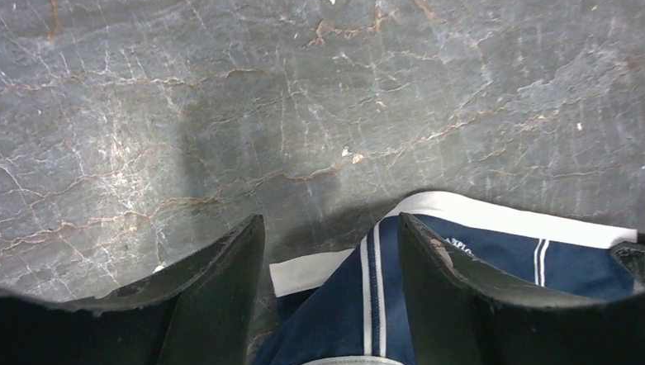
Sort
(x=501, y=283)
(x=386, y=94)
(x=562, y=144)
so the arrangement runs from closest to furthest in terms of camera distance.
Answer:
(x=501, y=283)
(x=386, y=94)
(x=562, y=144)

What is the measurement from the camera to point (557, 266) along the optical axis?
24.0 centimetres

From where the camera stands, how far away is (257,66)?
6.52 inches

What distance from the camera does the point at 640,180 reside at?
0.26m

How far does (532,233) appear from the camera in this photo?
0.23 meters

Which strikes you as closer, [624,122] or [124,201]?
[124,201]

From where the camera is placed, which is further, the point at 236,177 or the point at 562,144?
the point at 562,144

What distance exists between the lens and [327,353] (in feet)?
0.48

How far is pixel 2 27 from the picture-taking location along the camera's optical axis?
0.449 feet

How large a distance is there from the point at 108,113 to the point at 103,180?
0.03m

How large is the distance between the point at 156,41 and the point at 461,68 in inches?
6.12

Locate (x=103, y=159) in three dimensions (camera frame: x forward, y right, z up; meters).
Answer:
(0.154, -0.093, 0.010)

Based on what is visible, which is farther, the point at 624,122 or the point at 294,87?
the point at 624,122

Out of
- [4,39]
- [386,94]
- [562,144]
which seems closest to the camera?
[4,39]

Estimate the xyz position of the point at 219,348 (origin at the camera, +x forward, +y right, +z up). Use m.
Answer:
(0.092, -0.026, -0.043)

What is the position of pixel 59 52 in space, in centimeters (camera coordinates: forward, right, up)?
(14.3, -10.4, 5.2)

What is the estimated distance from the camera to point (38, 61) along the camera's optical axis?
0.465 feet

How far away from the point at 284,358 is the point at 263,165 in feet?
0.29

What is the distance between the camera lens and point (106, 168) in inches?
6.12

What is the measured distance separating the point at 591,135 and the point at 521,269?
0.343 feet

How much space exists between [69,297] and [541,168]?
271mm

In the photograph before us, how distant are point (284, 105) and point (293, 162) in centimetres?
2.8

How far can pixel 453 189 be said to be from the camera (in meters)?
0.21
